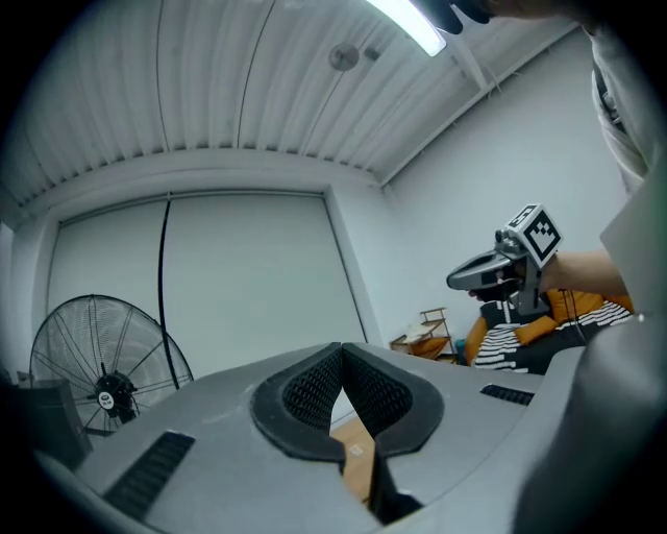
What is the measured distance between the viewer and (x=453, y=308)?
1634 mm

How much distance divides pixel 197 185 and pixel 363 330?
2.228m

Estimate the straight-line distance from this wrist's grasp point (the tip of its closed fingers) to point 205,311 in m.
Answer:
1.364

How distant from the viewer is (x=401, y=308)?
163.5 cm

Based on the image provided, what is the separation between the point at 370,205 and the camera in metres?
1.980

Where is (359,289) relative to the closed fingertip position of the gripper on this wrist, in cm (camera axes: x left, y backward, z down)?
(-22.5, -148.0, 18.9)

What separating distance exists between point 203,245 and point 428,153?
270.5 centimetres

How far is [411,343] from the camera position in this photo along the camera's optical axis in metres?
1.206

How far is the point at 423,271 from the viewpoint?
1.939 meters

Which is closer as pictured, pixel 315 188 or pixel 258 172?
pixel 258 172

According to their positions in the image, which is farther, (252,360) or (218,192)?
(218,192)

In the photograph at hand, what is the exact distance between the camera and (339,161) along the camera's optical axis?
71.55 inches

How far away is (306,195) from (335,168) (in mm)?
504

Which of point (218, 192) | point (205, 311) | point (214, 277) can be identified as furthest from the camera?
point (218, 192)

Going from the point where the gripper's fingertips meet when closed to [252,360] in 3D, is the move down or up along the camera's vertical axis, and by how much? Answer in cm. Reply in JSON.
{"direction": "down", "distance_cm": 68.3}

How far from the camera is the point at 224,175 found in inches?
46.49

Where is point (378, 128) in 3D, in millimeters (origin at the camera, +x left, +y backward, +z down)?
(-482, -1422, -1557)

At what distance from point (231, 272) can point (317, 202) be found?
1.257m

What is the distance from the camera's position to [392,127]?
1443 mm

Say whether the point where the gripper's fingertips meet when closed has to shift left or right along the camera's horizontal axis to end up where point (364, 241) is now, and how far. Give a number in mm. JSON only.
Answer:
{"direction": "right", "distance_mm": 298}

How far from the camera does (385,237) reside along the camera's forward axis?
6.230 feet

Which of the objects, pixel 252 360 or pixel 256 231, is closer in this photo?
pixel 252 360

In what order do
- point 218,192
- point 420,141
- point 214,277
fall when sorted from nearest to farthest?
point 214,277, point 218,192, point 420,141

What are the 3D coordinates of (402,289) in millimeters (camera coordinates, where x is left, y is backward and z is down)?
(-772, -1739, 275)

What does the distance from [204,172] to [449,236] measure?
2666 mm

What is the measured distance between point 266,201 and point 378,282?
1.465m

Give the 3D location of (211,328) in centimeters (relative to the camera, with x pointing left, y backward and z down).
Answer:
(94.7, -96.2, 47.2)
